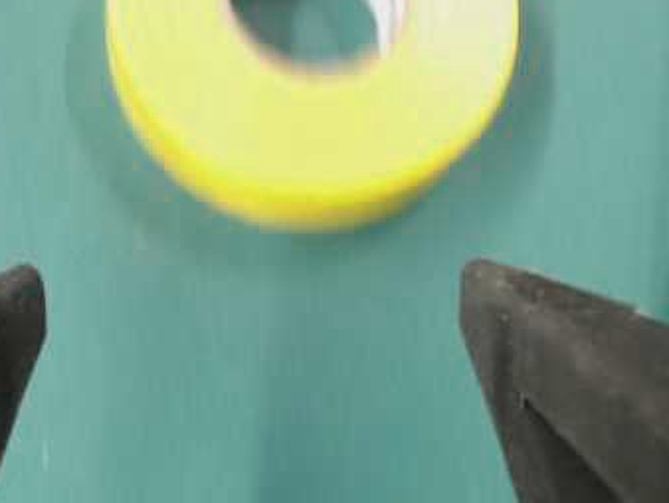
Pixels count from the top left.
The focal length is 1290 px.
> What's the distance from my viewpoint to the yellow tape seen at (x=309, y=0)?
~247 mm
